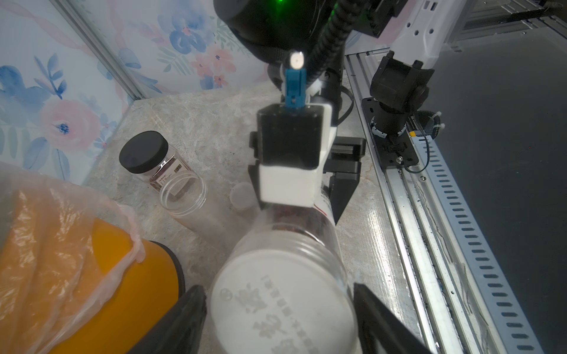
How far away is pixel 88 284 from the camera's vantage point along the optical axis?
18.8 centimetres

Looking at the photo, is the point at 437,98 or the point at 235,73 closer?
the point at 437,98

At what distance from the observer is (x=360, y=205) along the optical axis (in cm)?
37.1

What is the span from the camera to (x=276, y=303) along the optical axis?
0.265 ft

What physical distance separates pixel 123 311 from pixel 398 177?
0.466 m

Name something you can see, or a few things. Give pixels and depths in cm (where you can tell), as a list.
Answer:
- small whitish lid [242, 196]
- round clear jar [183, 196]
- plastic liner [106, 288]: 19.7 cm
- black lid [153, 159]: 35.7 cm

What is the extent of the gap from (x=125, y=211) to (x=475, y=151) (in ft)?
2.062

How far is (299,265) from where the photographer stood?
7.8 cm

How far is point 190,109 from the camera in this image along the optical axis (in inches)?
23.40

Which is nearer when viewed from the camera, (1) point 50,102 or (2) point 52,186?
(2) point 52,186

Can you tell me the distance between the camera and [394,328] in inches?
2.60

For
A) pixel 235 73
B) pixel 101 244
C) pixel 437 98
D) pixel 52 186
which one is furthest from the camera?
pixel 235 73

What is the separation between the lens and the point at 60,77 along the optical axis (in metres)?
0.502

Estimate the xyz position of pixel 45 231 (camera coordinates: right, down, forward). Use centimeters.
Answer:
(-20.2, 4.1, 17.0)

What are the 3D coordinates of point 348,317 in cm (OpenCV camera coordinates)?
(2.7, 5.1, 7.8)

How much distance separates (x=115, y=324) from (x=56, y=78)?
23.85 inches

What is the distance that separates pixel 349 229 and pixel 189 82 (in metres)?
0.672

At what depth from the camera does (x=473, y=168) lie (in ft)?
1.229
